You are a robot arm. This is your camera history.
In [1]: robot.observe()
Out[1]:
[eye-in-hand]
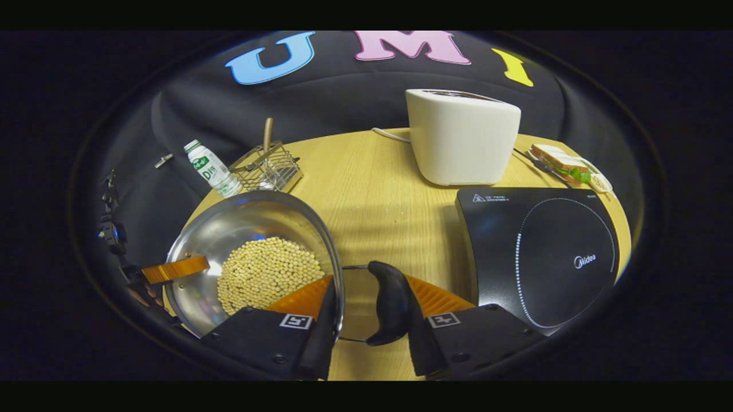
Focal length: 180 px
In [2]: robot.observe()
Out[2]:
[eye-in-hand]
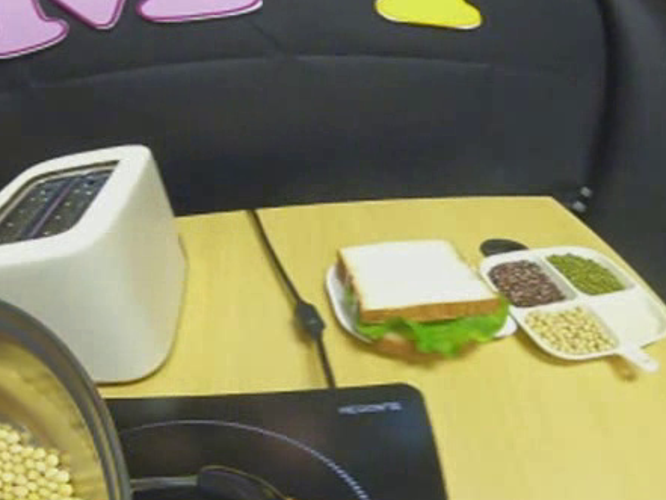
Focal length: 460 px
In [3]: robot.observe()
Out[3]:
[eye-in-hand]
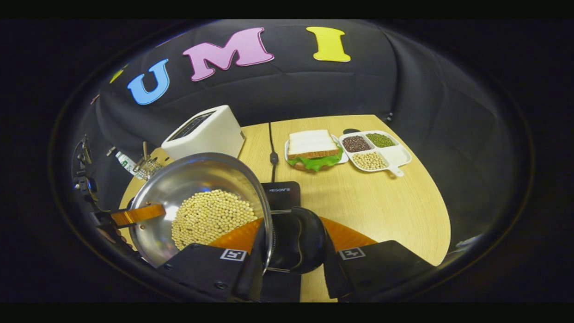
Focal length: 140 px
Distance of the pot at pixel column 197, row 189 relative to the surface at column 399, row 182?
about 0.376 meters
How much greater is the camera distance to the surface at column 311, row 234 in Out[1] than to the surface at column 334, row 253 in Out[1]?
about 0.058 meters
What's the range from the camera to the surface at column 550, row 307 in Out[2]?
about 0.364 meters
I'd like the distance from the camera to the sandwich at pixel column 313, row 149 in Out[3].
about 0.258 meters
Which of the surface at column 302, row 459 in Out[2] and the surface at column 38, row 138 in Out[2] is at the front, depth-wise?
the surface at column 302, row 459 in Out[2]
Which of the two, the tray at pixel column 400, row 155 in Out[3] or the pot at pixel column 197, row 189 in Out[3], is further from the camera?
the tray
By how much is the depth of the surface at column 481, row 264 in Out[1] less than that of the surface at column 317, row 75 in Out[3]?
0.278 meters
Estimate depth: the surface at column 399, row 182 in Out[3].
about 0.196 meters
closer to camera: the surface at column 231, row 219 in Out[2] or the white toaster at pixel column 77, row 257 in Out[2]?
the white toaster at pixel column 77, row 257 in Out[2]
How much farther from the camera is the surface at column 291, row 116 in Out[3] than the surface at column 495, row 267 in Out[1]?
0.435 meters
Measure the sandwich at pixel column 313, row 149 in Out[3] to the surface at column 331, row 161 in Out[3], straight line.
about 0.042 meters
